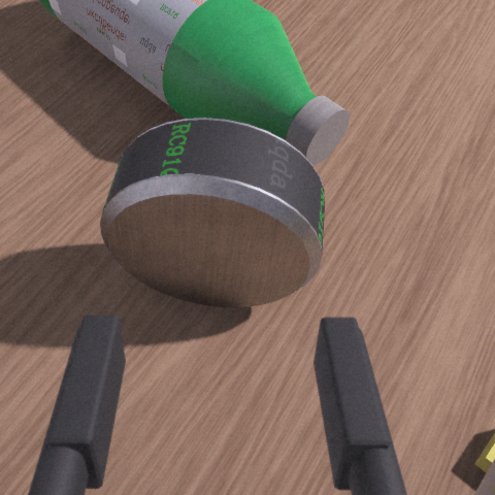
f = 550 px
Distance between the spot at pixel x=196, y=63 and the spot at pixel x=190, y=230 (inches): 3.9
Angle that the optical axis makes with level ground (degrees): 56
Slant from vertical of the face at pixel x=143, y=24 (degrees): 39
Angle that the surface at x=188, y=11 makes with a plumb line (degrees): 68
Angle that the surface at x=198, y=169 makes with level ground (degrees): 2
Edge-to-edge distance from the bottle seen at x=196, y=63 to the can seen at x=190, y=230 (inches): 1.3
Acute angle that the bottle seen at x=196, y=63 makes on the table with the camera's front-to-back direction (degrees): 48
